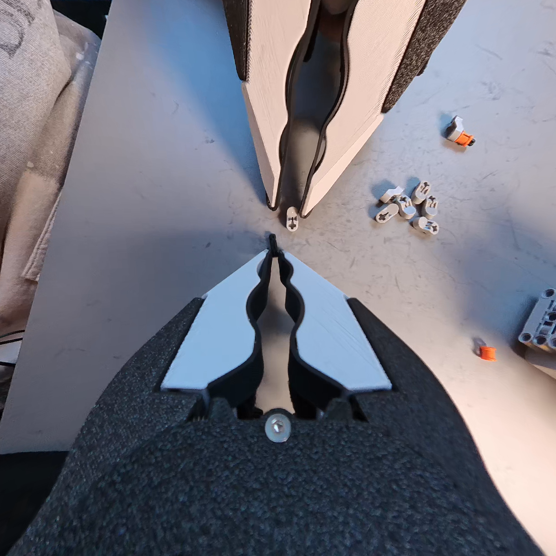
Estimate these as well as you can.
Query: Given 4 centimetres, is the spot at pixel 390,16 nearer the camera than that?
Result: Nope
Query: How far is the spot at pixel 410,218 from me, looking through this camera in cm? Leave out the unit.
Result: 15.8
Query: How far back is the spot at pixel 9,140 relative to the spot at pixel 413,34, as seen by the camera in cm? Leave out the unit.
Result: 4.0
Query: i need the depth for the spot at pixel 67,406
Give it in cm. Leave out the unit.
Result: 14.6
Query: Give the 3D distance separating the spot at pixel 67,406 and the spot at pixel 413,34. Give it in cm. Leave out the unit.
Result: 26.0
